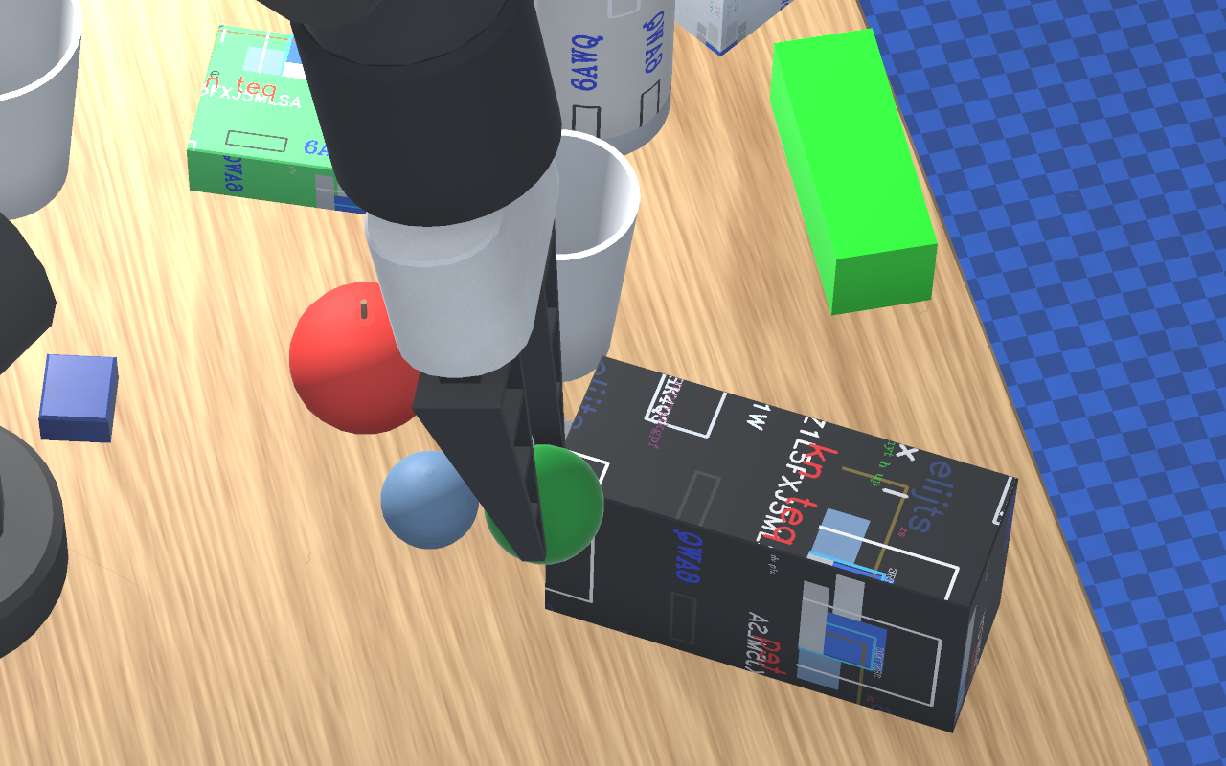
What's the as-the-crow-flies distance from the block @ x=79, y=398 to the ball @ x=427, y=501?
approximately 0.5 feet
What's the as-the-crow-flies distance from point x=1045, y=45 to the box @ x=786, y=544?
approximately 5.0 feet
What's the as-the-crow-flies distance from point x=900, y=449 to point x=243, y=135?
approximately 1.1 feet
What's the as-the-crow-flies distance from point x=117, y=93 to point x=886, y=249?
approximately 1.1 feet
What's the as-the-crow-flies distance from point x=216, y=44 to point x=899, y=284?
approximately 1.0 feet
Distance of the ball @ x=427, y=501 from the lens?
approximately 6.8 feet
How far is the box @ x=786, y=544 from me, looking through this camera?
approximately 6.5 feet
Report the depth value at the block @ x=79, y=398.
approximately 6.9 feet
